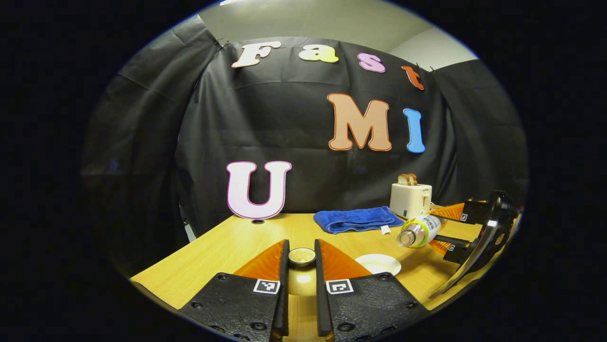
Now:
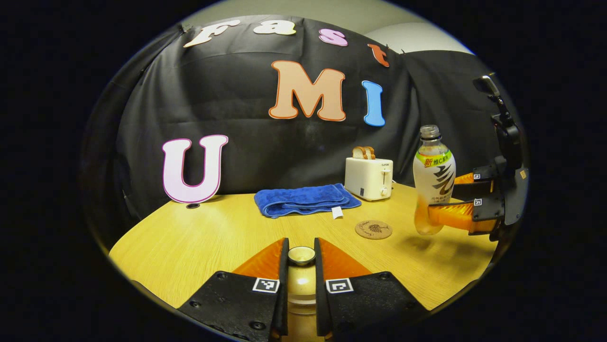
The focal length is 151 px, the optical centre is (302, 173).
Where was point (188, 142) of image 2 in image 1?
[253, 165]
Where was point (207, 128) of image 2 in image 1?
[272, 154]
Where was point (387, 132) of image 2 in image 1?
[427, 158]
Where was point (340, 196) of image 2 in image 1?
[387, 217]
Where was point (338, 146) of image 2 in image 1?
[385, 172]
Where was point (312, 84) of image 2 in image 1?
[362, 116]
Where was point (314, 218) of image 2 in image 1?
[367, 234]
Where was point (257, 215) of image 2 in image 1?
[318, 232]
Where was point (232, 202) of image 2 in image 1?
[293, 220]
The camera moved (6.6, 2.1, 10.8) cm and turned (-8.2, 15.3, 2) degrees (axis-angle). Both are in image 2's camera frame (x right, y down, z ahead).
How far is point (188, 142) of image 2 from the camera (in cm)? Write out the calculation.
In image 1: (253, 165)
Lens distortion: too large to triangulate
Depth by eye ≈ 49.4 cm
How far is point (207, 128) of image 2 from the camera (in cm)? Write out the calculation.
In image 1: (272, 154)
Lens distortion: too large to triangulate
Depth by eye ≈ 51.8 cm
